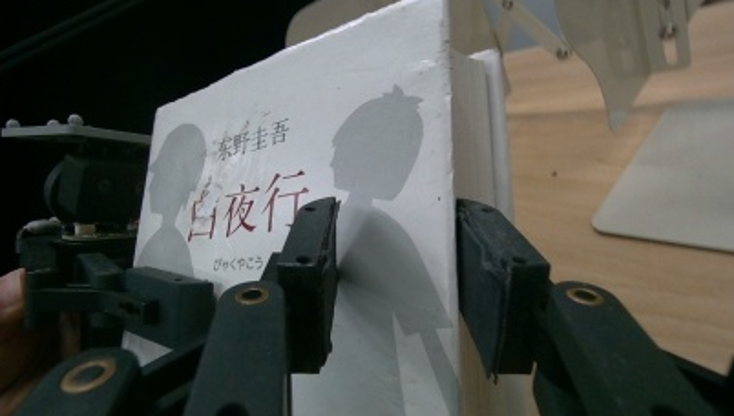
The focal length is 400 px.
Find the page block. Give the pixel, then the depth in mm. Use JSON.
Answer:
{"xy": [477, 143], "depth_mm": 109}

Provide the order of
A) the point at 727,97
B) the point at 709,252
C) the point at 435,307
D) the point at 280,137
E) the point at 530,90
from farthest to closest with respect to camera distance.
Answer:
the point at 530,90 → the point at 727,97 → the point at 709,252 → the point at 280,137 → the point at 435,307

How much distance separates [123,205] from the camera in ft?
0.646

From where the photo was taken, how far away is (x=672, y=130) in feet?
0.813

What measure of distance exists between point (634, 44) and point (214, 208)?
10.35 inches

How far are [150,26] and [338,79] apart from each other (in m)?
1.251

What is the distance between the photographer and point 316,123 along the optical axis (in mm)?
121

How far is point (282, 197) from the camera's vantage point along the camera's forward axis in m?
0.125

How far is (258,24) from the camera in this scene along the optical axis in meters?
1.217

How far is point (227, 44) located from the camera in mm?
1188

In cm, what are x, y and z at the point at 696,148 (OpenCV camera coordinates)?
(18.8, -3.4, 22.7)

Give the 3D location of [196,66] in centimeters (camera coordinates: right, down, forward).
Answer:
(-50.6, -41.9, 116.0)

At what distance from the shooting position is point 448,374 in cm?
8.4

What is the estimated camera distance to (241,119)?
15.4cm

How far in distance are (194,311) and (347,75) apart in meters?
0.091

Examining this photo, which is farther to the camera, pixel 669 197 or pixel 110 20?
pixel 110 20

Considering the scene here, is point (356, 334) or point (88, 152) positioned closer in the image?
point (356, 334)

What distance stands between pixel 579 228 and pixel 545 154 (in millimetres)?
91
